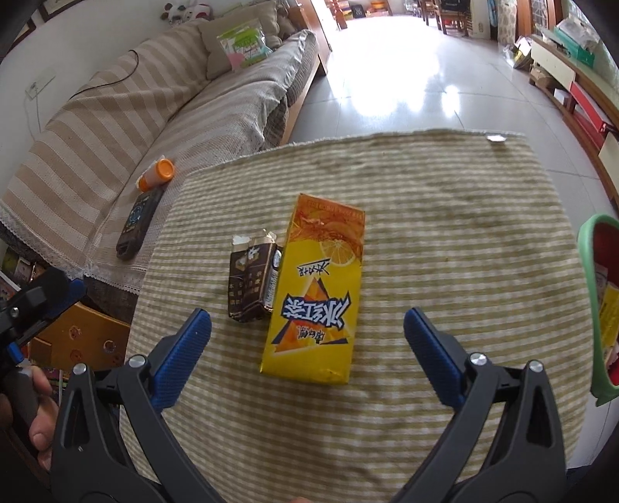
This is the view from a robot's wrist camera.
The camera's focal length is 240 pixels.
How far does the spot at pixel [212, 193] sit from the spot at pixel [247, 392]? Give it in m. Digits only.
0.262

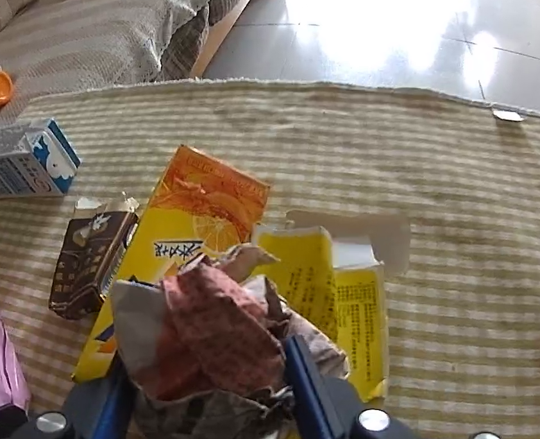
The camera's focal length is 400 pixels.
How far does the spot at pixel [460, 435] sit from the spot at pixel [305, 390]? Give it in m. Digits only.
0.120

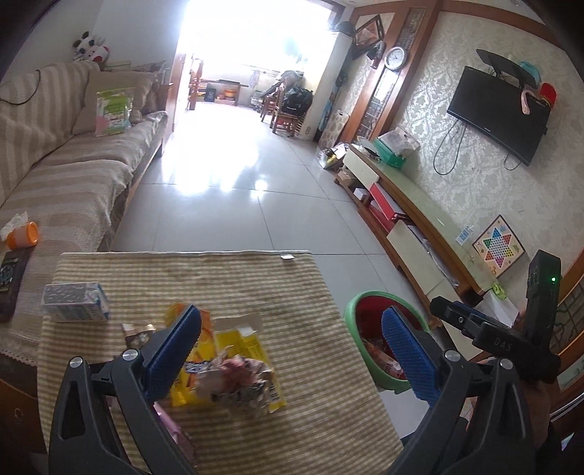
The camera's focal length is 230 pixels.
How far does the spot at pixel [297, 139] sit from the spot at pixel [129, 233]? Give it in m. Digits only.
2.496

